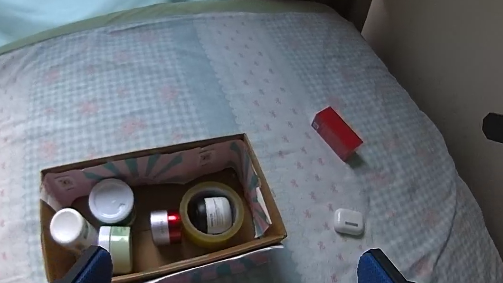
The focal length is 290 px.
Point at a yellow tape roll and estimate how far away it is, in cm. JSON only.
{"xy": [208, 241], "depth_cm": 40.0}
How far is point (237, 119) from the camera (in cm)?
55.3
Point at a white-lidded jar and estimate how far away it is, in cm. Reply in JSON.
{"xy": [71, 230], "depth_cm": 30.8}
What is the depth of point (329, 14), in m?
0.81
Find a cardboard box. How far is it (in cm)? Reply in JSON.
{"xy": [160, 174], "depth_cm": 43.8}
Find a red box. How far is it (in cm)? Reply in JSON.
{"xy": [329, 125], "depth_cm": 53.7}
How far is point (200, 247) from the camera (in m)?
0.43
